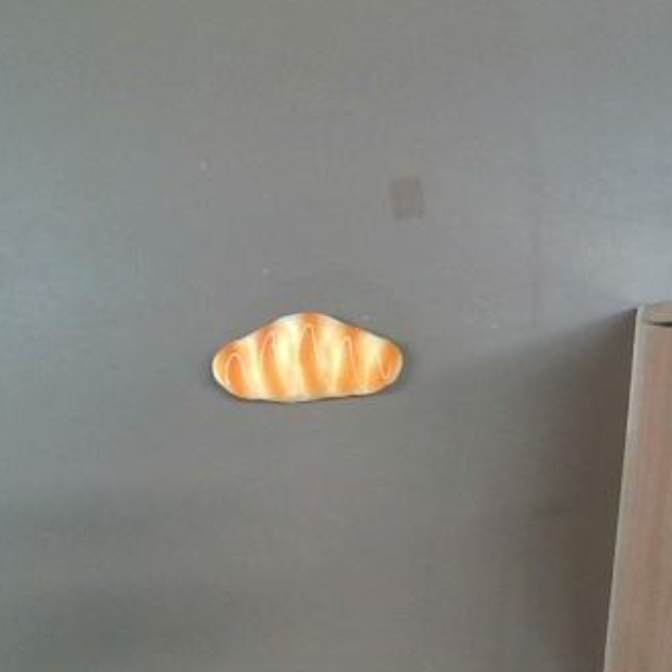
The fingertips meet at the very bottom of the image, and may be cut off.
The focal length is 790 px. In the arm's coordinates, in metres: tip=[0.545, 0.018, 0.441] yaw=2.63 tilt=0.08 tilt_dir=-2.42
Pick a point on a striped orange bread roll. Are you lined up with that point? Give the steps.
Striped orange bread roll: at (308, 357)
Spot straight below the gripper: (381, 422)
Error right in the picture ≈ -0.051 m
Error up in the picture ≈ 0.052 m
Picture right, in the arm's axes = (cos(yaw), sin(yaw)) = (cos(2.63), sin(2.63)) = (-0.872, 0.490)
Picture up, in the arm's axes = (-sin(yaw), cos(yaw)) = (-0.490, -0.872)
Move = error right × picture right + error up × picture up = -0.051 × (-0.872, 0.490) + 0.052 × (-0.490, -0.872) = (0.019, -0.070) m
Target = tip + move = (0.545, 0.018) + (0.019, -0.070) = (0.564, -0.052) m
Distance to move = √(0.019² + (-0.070)²) = 0.073 m
Lined up (within 0.02 m)? 0.073 ≥ 0.02, so no
